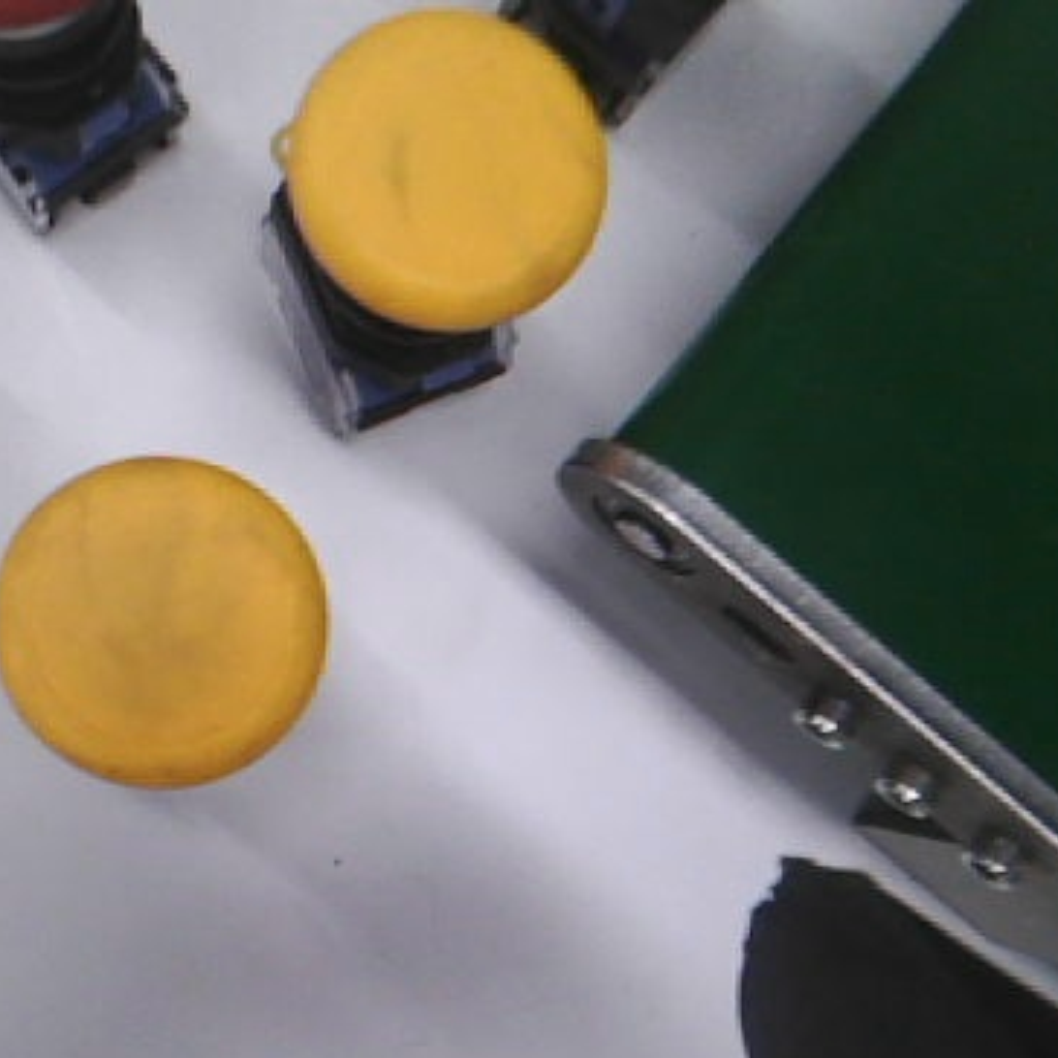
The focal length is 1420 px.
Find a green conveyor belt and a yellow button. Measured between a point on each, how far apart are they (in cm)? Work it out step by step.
Green conveyor belt: at (998, 382), depth: about 17.8 cm
Yellow button: at (161, 617), depth: about 16.0 cm
Offset across the image: about 10.6 cm
Depth offset = 17.8 - 16.0 = 1.8 cm
Distance = sqrt(offset across the image^2 + depth offset^2) = sqrt(10.6^2 + 1.8^2) = 10.8 cm
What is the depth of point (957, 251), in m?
0.179
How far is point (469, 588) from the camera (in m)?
0.240
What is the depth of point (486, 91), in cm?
16.9
